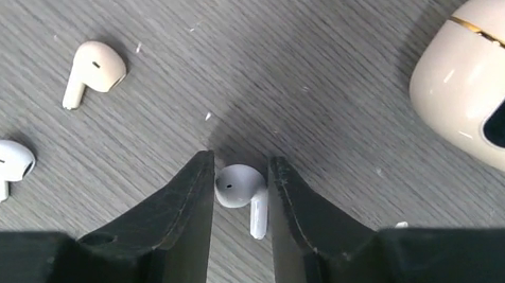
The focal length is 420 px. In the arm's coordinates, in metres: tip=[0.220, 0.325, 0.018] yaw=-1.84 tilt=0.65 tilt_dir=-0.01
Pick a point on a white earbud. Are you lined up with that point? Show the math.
White earbud: pixel (243, 187)
Going straight down, the gripper lands at: (238, 166)
Offset right in the picture ≈ 0.002 m
Offset up in the picture ≈ -0.008 m
Picture right, in the arm's axes = (cos(yaw), sin(yaw)) = (cos(-1.84), sin(-1.84)) = (-0.266, -0.964)
Picture up, in the arm's axes = (-sin(yaw), cos(yaw)) = (0.964, -0.266)
Move = offset right · picture right + offset up · picture up = 0.002 · (-0.266, -0.964) + (-0.008) · (0.964, -0.266) = (-0.008, 0.000) m
Goal = tip + move = (0.220, 0.325) + (-0.008, 0.000) = (0.212, 0.325) m
Distance to move = √((-0.008)² + 0.000²) = 0.008 m
Lined up (within 0.02 m)? 0.008 < 0.02, so yes
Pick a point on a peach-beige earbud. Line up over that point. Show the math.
Peach-beige earbud: pixel (94, 70)
Going straight down, the gripper lands at: (238, 166)
Offset right in the picture ≈ -0.047 m
Offset up in the picture ≈ 0.034 m
Picture right, in the arm's axes = (cos(yaw), sin(yaw)) = (cos(-1.84), sin(-1.84)) = (-0.266, -0.964)
Picture up, in the arm's axes = (-sin(yaw), cos(yaw)) = (0.964, -0.266)
Move = offset right · picture right + offset up · picture up = -0.047 · (-0.266, -0.964) + 0.034 · (0.964, -0.266) = (0.045, 0.036) m
Goal = tip + move = (0.220, 0.325) + (0.045, 0.036) = (0.265, 0.361) m
Distance to move = √(0.045² + 0.036²) = 0.058 m
Already lined up (within 0.02 m)? 0.058 ≥ 0.02, so no
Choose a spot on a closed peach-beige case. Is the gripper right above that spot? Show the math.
Closed peach-beige case: pixel (500, 85)
Going straight down, the gripper lands at: (238, 166)
Offset right in the picture ≈ 0.074 m
Offset up in the picture ≈ 0.036 m
Picture right, in the arm's axes = (cos(yaw), sin(yaw)) = (cos(-1.84), sin(-1.84)) = (-0.266, -0.964)
Picture up, in the arm's axes = (-sin(yaw), cos(yaw)) = (0.964, -0.266)
Move = offset right · picture right + offset up · picture up = 0.074 · (-0.266, -0.964) + 0.036 · (0.964, -0.266) = (0.015, -0.081) m
Goal = tip + move = (0.220, 0.325) + (0.015, -0.081) = (0.235, 0.244) m
Distance to move = √(0.015² + (-0.081)²) = 0.082 m
Lined up (within 0.02 m)? 0.082 ≥ 0.02, so no
